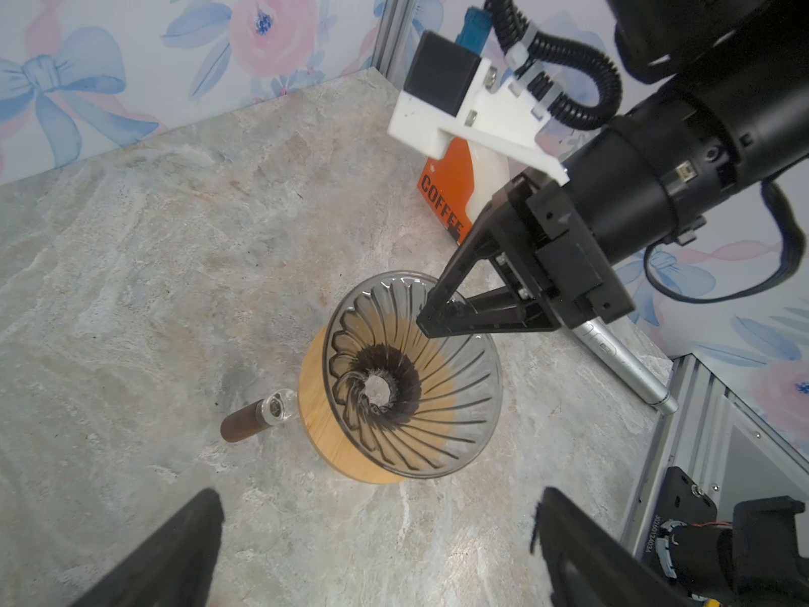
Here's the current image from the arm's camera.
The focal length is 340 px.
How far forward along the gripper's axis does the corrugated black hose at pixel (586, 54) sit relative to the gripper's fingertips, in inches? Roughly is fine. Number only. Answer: 5
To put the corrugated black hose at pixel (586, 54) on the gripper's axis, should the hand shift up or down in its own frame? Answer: up
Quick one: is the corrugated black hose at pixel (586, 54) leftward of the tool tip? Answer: No
